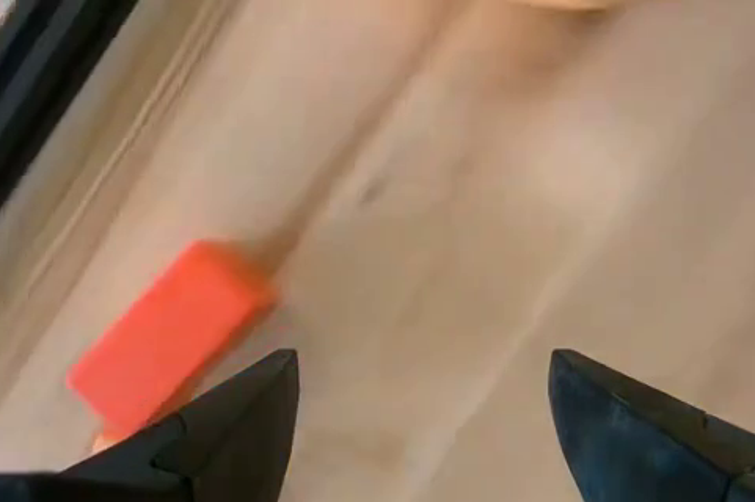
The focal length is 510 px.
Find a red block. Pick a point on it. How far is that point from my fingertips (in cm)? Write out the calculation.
Where the fingertips would meet: pixel (430, 375), depth ~ 11.0 cm
Red block: pixel (182, 323), depth ~ 15.3 cm
Forward = object depth - fingertip depth = 15.3 - 11.0 = 4.3 cm
Right of the fingertips ~ -7.1 cm
Down from the fingertips ~ -0.8 cm
Total distance = sqrt(forward**2 + right**2 + down**2) = sqrt(4.3**2 + (-7.1)**2 + (-0.8)**2) = 8.3 cm
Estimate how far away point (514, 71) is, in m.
0.178
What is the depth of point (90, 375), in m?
0.156
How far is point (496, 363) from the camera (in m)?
0.185
